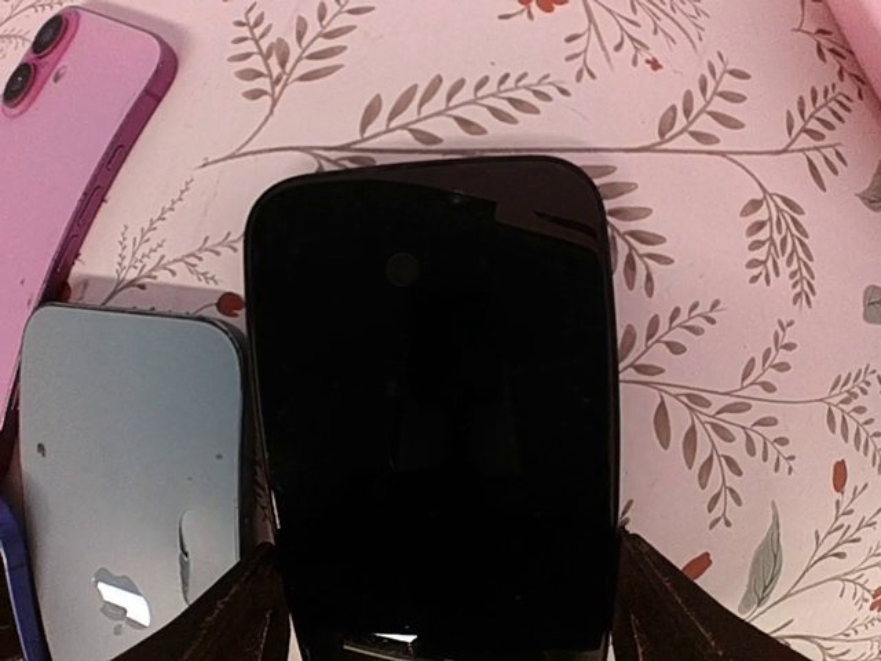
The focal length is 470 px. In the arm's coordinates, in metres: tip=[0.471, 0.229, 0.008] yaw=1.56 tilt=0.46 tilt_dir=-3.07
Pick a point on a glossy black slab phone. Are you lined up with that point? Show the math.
Glossy black slab phone: pixel (432, 310)
Where the gripper would land: (449, 567)
Gap right in the picture ≈ -0.002 m
Gap up in the picture ≈ 0.055 m
Picture right, in the arm's axes = (cos(yaw), sin(yaw)) = (cos(1.56), sin(1.56)) = (0.011, 1.000)
Picture up, in the arm's axes = (-sin(yaw), cos(yaw)) = (-1.000, 0.011)
Move = gap right · picture right + gap up · picture up = -0.002 · (0.011, 1.000) + 0.055 · (-1.000, 0.011) = (-0.055, -0.001) m
Goal = tip + move = (0.471, 0.229) + (-0.055, -0.001) = (0.416, 0.228) m
Length of the move = √((-0.055)² + (-0.001)²) = 0.055 m
Lined up (within 0.02 m)? 0.055 ≥ 0.02, so no
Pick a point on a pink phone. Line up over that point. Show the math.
Pink phone: pixel (92, 76)
Where the gripper would land: (449, 567)
Gap right in the picture ≈ -0.096 m
Gap up in the picture ≈ 0.124 m
Picture right, in the arm's axes = (cos(yaw), sin(yaw)) = (cos(1.56), sin(1.56)) = (0.011, 1.000)
Picture up, in the arm's axes = (-sin(yaw), cos(yaw)) = (-1.000, 0.011)
Move = gap right · picture right + gap up · picture up = -0.096 · (0.011, 1.000) + 0.124 · (-1.000, 0.011) = (-0.125, -0.095) m
Goal = tip + move = (0.471, 0.229) + (-0.125, -0.095) = (0.346, 0.134) m
Length of the move = √((-0.125)² + (-0.095)²) = 0.157 m
Lined up to begin with (within 0.02 m)? 0.157 ≥ 0.02, so no
